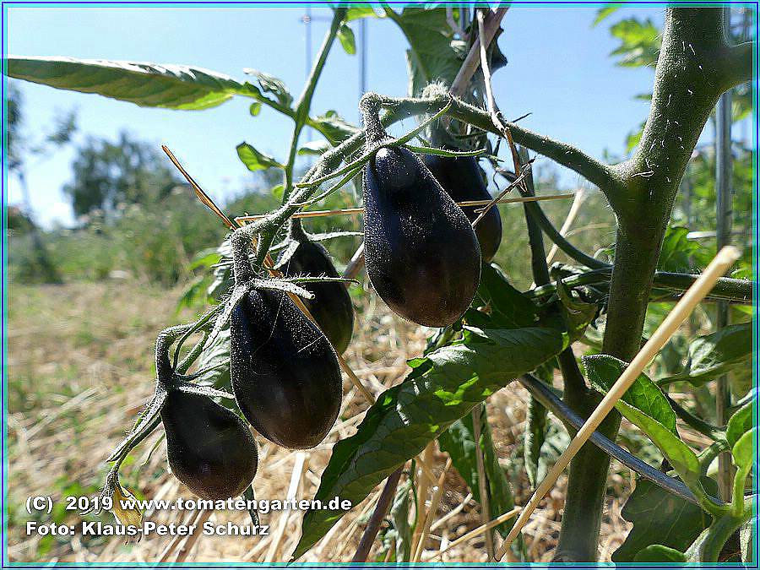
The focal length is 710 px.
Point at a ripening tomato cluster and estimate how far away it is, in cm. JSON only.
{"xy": [303, 350], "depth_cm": 18.6}
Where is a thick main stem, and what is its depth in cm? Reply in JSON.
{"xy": [646, 223], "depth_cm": 20.1}
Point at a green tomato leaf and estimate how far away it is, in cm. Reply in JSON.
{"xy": [425, 413], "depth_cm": 19.1}
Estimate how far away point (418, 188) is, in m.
0.178
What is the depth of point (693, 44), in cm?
18.9
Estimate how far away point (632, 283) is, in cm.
20.6
